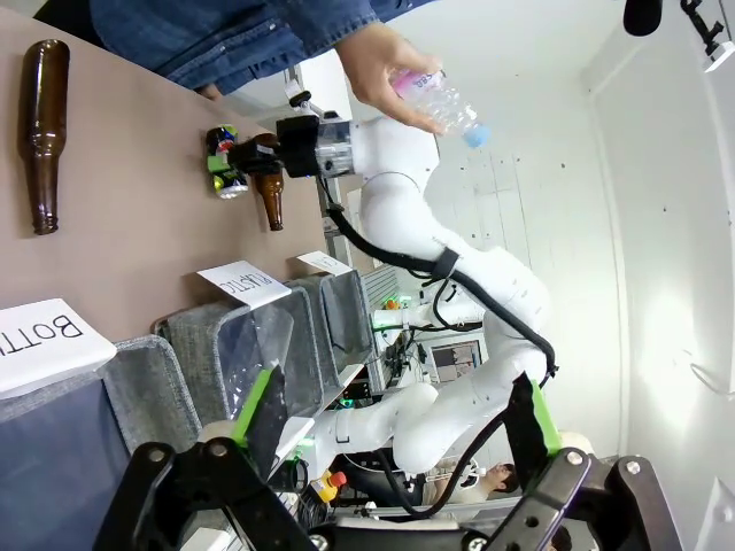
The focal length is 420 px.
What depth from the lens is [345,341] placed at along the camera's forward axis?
105.5 centimetres

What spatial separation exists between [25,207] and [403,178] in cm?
48.1

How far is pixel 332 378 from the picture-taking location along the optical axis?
2.574 feet

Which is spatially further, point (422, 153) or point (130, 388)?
point (422, 153)

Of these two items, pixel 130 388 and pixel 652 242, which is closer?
pixel 130 388

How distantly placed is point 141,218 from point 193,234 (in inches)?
4.34

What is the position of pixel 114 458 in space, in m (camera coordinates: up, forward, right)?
(-0.190, 0.361, -0.272)

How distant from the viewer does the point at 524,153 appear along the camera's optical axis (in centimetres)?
305.2

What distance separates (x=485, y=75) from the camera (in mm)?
2834

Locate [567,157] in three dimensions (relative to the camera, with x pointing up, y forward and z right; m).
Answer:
(0.978, 2.941, 1.584)

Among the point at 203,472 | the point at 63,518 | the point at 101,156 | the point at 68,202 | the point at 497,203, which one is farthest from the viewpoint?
the point at 497,203

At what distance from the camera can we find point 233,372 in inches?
24.44

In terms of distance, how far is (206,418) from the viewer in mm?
452

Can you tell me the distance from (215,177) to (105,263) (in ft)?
0.869

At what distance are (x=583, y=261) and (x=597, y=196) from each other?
52.7cm

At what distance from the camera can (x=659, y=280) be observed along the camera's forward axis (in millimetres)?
2235

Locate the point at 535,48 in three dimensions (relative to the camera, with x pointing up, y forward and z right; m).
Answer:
(1.594, 2.386, 1.151)

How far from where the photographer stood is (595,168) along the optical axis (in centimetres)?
287.5

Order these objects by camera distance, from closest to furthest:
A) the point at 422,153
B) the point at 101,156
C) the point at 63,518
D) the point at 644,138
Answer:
1. the point at 63,518
2. the point at 101,156
3. the point at 422,153
4. the point at 644,138

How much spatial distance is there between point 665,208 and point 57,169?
2700 mm

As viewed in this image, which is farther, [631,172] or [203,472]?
[631,172]

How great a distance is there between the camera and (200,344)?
446 millimetres

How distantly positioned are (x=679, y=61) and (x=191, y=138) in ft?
7.251
